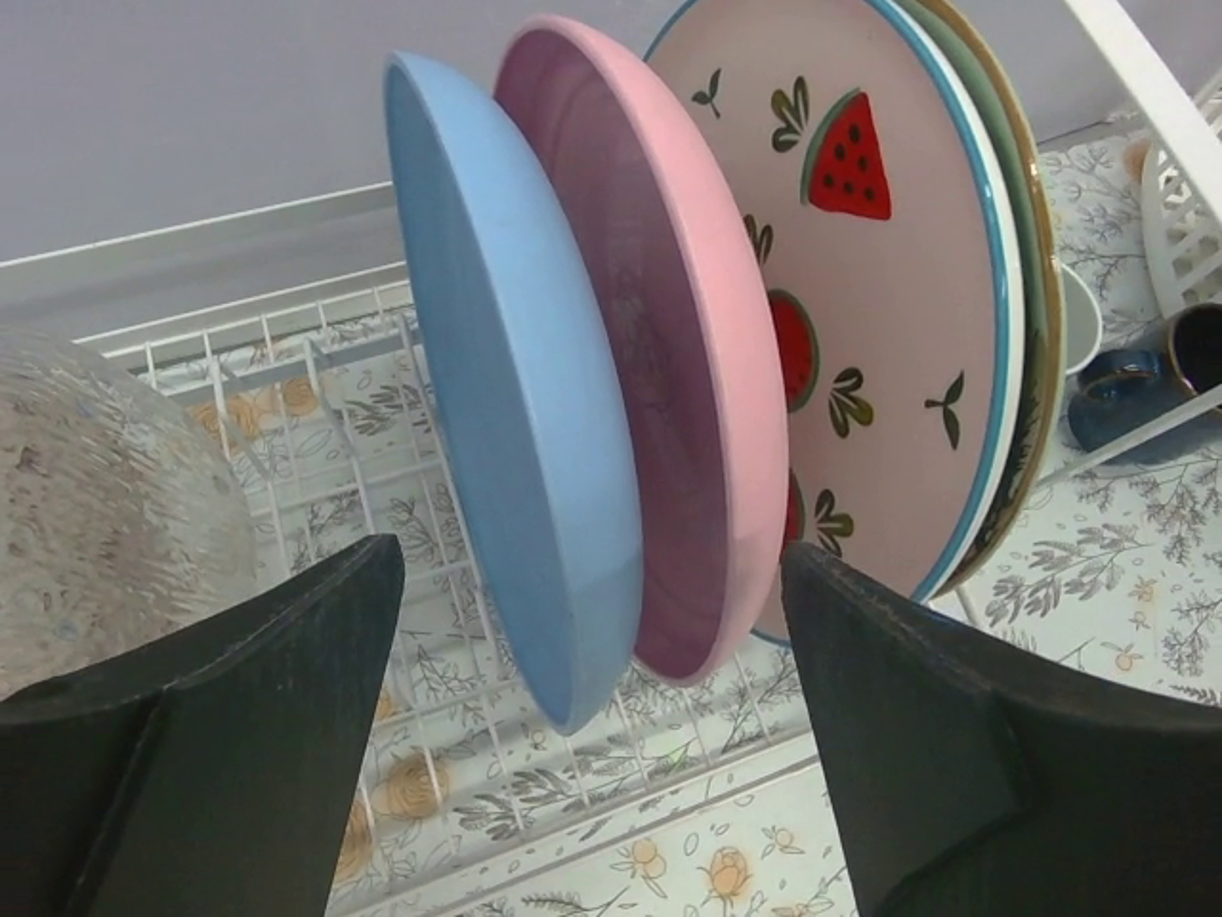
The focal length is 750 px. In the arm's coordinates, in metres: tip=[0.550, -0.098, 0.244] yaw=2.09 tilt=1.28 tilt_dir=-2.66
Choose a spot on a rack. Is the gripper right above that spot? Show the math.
Rack: pixel (308, 377)
Where the gripper would land: (589, 556)
Gap right in the picture ≈ -0.125 m
Gap up in the picture ≈ 0.150 m
Picture right, in the arm's axes = (cos(yaw), sin(yaw)) = (cos(2.09), sin(2.09)) = (-0.496, 0.868)
Picture up, in the arm's axes = (-sin(yaw), cos(yaw)) = (-0.868, -0.496)
Move = gap right × picture right + gap up × picture up = -0.125 × (-0.496, 0.868) + 0.150 × (-0.868, -0.496) = (-0.068, -0.183) m
New position = tip + move = (0.550, -0.098) + (-0.068, -0.183) = (0.482, -0.281) m
Length of the move = √((-0.068)² + (-0.183)²) = 0.195 m
Lined up (within 0.02 m)? 0.195 ≥ 0.02, so no
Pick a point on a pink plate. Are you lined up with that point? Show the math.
Pink plate: pixel (715, 507)
Where the gripper would land: (589, 556)
Gap right in the picture ≈ 0.029 m
Gap up in the picture ≈ 0.015 m
Picture right, in the arm's axes = (cos(yaw), sin(yaw)) = (cos(2.09), sin(2.09)) = (-0.496, 0.868)
Picture up, in the arm's axes = (-sin(yaw), cos(yaw)) = (-0.868, -0.496)
Move = gap right × picture right + gap up × picture up = 0.029 × (-0.496, 0.868) + 0.015 × (-0.868, -0.496) = (-0.027, 0.018) m
New position = tip + move = (0.550, -0.098) + (-0.027, 0.018) = (0.523, -0.080) m
Length of the move = √((-0.027)² + 0.018²) = 0.032 m
Lined up (within 0.02 m)? 0.032 ≥ 0.02, so no
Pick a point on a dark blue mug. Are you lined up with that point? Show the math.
Dark blue mug: pixel (1131, 386)
Where the gripper would land: (589, 556)
Gap right in the picture ≈ 0.287 m
Gap up in the picture ≈ 0.140 m
Picture right, in the arm's axes = (cos(yaw), sin(yaw)) = (cos(2.09), sin(2.09)) = (-0.496, 0.868)
Picture up, in the arm's axes = (-sin(yaw), cos(yaw)) = (-0.868, -0.496)
Move = gap right × picture right + gap up × picture up = 0.287 × (-0.496, 0.868) + 0.140 × (-0.868, -0.496) = (-0.264, 0.180) m
New position = tip + move = (0.550, -0.098) + (-0.264, 0.180) = (0.286, 0.082) m
Length of the move = √((-0.264)² + 0.180²) = 0.320 m
Lined up (within 0.02 m)? 0.320 ≥ 0.02, so no
